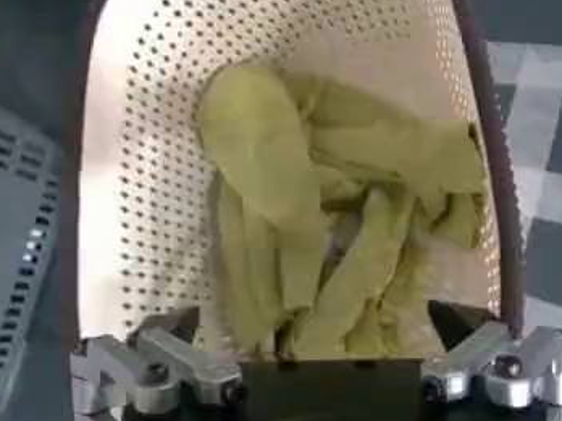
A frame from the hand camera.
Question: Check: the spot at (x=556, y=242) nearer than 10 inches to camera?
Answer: no

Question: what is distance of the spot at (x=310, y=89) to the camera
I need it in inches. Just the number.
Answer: 21.2

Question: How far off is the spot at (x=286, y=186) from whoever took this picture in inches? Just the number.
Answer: 18.9

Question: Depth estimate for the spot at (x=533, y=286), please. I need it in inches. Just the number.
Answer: 17.8

